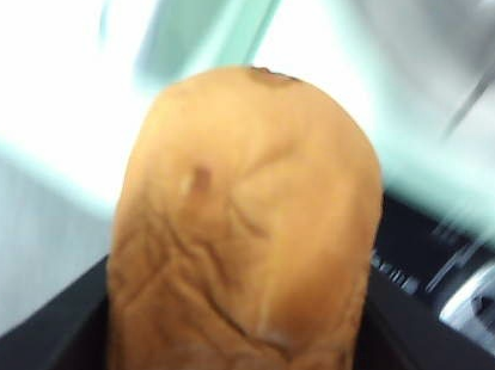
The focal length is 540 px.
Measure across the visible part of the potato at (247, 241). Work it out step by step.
Real span ≈ 4.3 cm
Opposite edges: (112, 241), (373, 241)
Apparent span = 373 − 112 = 261 px
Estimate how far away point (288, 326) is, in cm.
7.9
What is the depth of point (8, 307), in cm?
35.2
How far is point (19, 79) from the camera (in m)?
0.239
